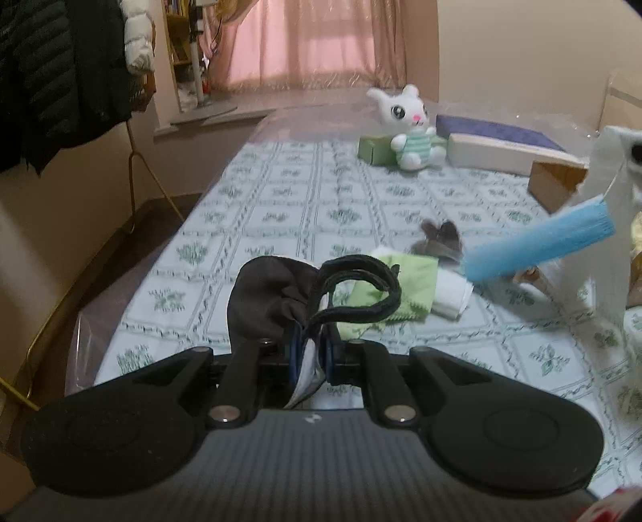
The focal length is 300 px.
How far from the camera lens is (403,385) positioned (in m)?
0.066

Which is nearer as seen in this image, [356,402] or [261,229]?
[356,402]

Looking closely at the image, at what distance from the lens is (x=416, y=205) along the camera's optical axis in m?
0.444

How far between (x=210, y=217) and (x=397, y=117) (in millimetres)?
377

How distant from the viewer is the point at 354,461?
4.3 centimetres

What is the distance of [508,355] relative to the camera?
0.223 metres

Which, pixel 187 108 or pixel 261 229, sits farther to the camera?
pixel 187 108

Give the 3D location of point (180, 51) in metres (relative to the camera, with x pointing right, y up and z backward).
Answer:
(-0.778, 1.189, -1.328)

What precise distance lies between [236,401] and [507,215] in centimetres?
49.3

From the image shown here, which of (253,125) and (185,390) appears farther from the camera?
(253,125)

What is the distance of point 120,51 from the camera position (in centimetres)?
56.5

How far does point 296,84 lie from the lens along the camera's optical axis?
1.836 meters

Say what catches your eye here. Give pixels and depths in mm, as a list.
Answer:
- folded white cloth (452, 295): 264 mm
- black pouch (269, 297): 146 mm
- green box (373, 151): 573 mm
- plush rabbit (413, 129): 516 mm
- green cloth (419, 289): 266 mm
- patterned tablecloth (281, 189): 509 mm

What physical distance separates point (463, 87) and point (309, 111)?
0.801 metres

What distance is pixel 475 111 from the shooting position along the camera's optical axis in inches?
42.07

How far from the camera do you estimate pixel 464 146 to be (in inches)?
21.39

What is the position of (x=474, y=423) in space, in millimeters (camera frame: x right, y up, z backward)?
(33, -34, -48)

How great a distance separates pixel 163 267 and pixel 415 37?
1800mm
